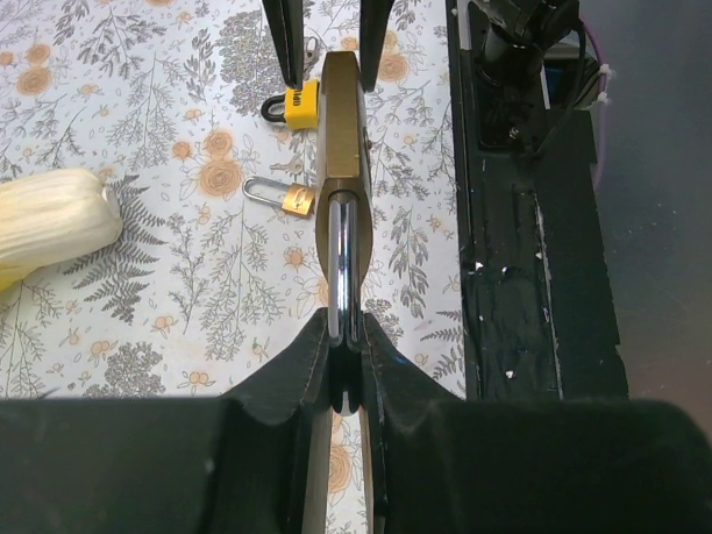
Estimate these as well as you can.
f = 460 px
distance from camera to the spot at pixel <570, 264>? 41.3 cm
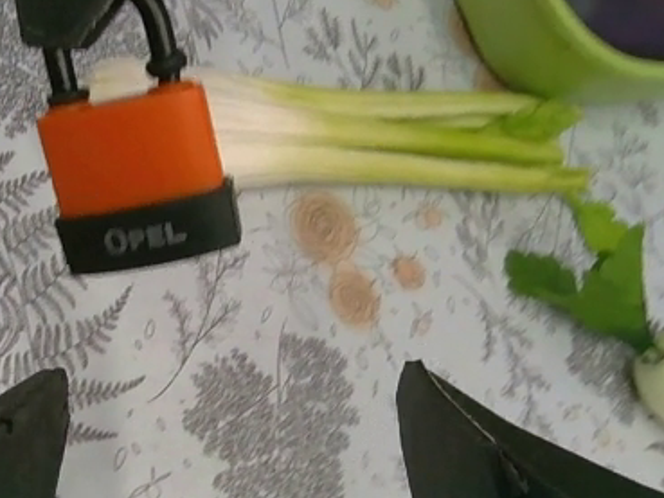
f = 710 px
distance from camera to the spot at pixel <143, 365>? 31.1 cm
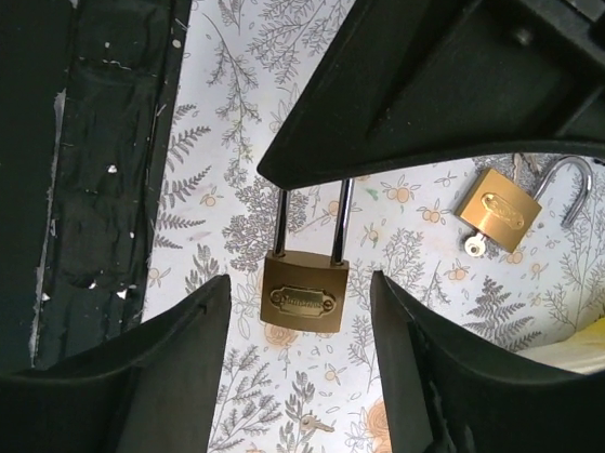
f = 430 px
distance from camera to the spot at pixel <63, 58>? 30.2 cm
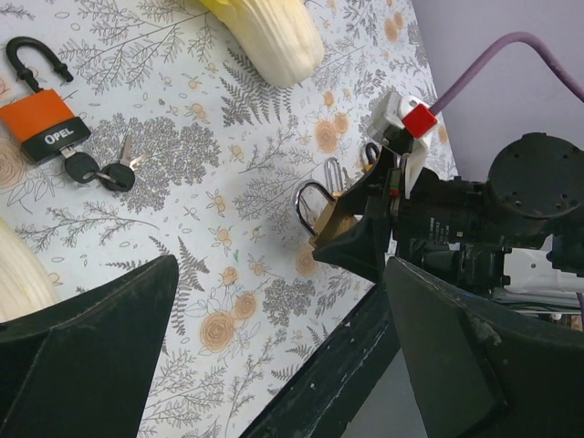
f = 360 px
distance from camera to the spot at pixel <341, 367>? 49.4 cm
